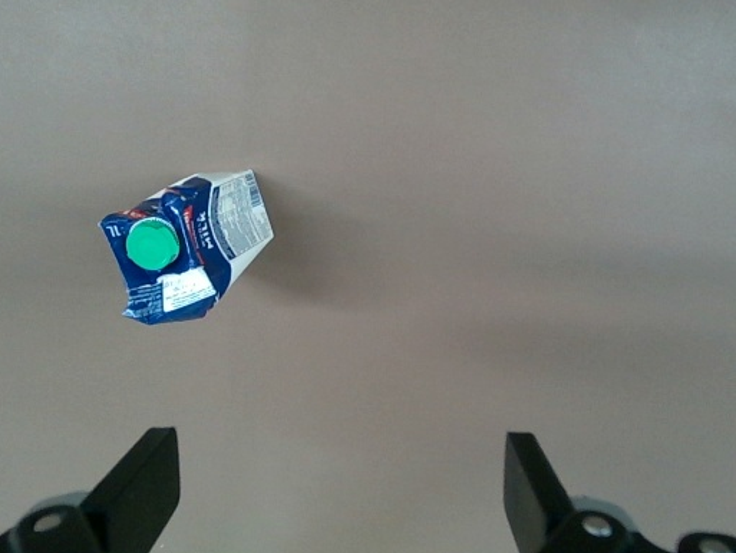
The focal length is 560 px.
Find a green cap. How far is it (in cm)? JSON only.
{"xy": [152, 244], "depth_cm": 35.4}
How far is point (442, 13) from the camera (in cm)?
50.4
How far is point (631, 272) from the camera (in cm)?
56.0
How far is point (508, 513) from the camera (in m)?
0.147
